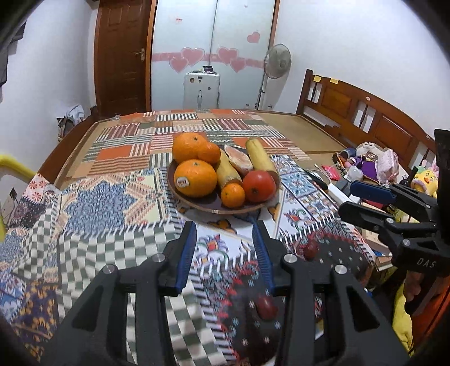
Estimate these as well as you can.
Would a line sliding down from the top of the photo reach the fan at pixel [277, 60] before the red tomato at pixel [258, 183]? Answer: yes
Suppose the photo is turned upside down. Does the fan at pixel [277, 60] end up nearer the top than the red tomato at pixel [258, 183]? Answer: no
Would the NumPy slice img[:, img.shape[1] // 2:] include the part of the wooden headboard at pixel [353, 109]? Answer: yes
